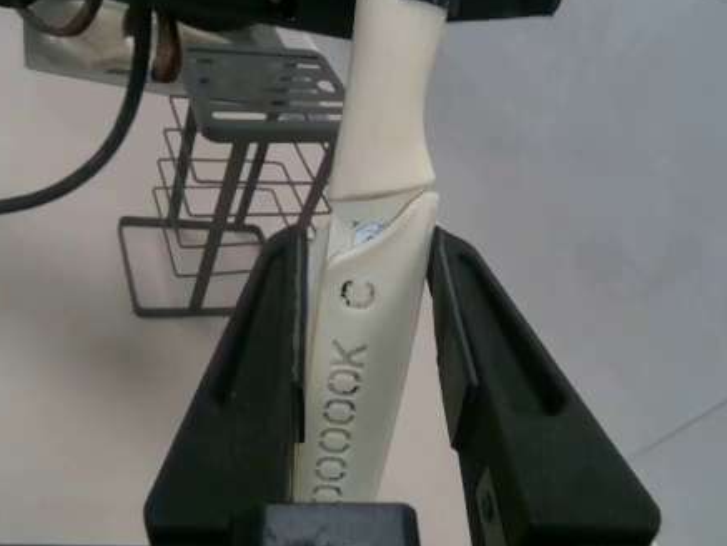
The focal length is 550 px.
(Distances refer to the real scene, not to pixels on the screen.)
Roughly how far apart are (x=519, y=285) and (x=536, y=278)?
0.02 meters

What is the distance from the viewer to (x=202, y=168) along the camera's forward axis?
607 millimetres

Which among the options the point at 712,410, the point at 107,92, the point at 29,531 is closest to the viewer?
the point at 29,531

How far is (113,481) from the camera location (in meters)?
0.35

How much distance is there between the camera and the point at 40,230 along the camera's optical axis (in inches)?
17.74

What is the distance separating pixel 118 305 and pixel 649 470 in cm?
50.5

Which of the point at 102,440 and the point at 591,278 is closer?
the point at 102,440

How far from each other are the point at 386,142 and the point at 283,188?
56.6 cm

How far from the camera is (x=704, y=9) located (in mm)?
500

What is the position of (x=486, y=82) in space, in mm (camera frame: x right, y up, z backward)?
(151, 237, -684)

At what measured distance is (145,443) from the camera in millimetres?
376

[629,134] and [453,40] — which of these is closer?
[629,134]

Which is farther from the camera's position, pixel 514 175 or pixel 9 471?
pixel 514 175

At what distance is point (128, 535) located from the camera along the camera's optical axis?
1.096ft

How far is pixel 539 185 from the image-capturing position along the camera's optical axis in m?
0.63

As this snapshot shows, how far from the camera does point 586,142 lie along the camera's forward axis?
58.5 cm

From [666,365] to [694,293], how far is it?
7.1 centimetres

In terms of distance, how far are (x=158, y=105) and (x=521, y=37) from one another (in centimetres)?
44.2

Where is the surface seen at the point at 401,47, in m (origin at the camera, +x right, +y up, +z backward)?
(0.007, 0.044, -0.106)

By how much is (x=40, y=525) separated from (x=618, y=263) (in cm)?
53.3

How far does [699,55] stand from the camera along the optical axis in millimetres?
502

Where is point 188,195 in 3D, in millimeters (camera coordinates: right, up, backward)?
(-186, 82, -568)

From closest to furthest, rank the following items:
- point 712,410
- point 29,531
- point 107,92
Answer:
point 29,531
point 712,410
point 107,92
